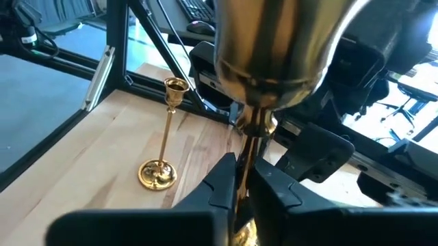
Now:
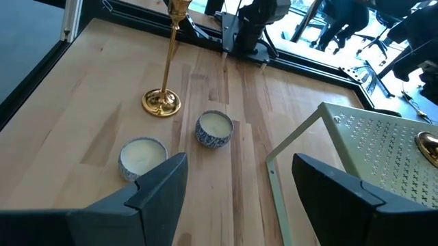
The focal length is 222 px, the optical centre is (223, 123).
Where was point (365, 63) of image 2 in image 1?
[391, 131]
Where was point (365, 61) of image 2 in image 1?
[391, 130]
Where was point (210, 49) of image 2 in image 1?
[217, 121]
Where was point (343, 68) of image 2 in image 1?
hidden
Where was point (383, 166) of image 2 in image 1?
out of view
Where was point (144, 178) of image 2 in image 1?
on the gripper
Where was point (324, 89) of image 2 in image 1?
hidden
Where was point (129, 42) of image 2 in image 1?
[141, 112]
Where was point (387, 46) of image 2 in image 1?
[413, 115]
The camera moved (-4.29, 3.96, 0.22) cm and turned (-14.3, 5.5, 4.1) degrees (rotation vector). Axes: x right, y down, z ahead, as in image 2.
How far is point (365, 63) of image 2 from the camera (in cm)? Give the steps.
In image 1: (391, 131)
Lens distortion: small
With the camera's turn undone = (391, 131) rotated by (14.3, -5.5, -4.1) degrees = (362, 65)
Disparity in x = 362 - 365 = -3 px, too small to triangulate
Estimated depth ≈ 307.2 cm
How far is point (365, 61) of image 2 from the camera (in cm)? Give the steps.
In image 1: (391, 130)
Lens distortion: small
With the camera's turn undone = (391, 130) rotated by (14.3, -5.5, -4.1) degrees = (362, 64)
Disparity in x = 362 - 365 = -3 px, too small to triangulate
Estimated depth ≈ 311.0 cm
